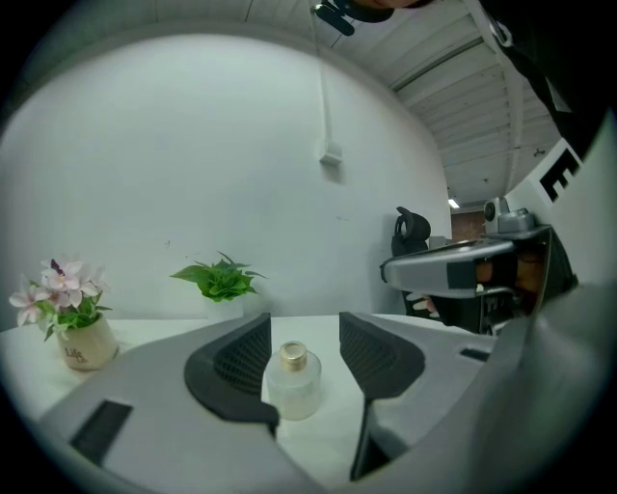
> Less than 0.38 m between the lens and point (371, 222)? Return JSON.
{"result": false}
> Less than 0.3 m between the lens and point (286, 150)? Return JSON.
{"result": false}
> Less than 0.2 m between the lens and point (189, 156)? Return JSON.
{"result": false}
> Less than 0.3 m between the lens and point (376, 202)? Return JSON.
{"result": false}
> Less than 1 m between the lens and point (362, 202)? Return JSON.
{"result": true}
